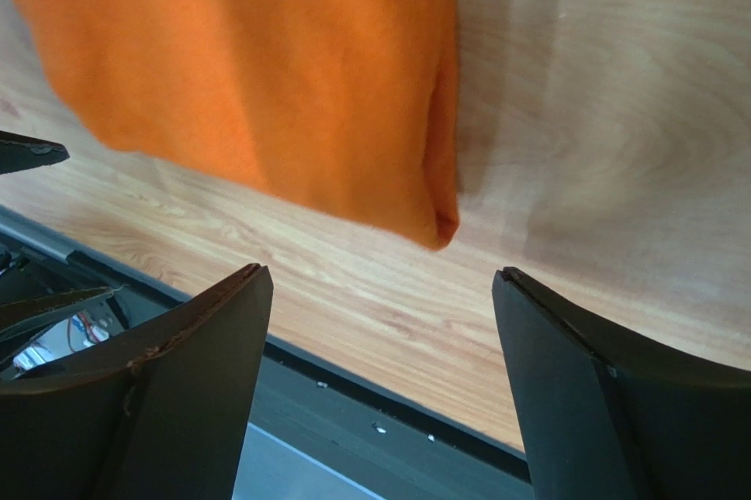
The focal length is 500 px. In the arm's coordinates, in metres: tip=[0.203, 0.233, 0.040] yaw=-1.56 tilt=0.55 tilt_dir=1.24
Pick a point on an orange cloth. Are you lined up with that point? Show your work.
Orange cloth: pixel (248, 59)
Going straight down, the gripper lands at: (406, 242)
Gap right in the image ≈ -0.041 m
Gap up in the image ≈ 0.057 m
Image right, in the arm's axes = (cos(yaw), sin(yaw)) = (cos(-1.56), sin(-1.56)) = (0.011, -1.000)
Image up, in the arm's axes = (-sin(yaw), cos(yaw)) = (1.000, 0.011)
Move = gap right * image right + gap up * image up = -0.041 * (0.011, -1.000) + 0.057 * (1.000, 0.011) = (0.057, 0.042) m
Target = tip + move = (0.203, 0.233) + (0.057, 0.042) = (0.260, 0.275) m
Length of the move = sqrt(0.057^2 + 0.042^2) = 0.071 m
Lined up (within 0.02 m)? 0.071 >= 0.02, so no
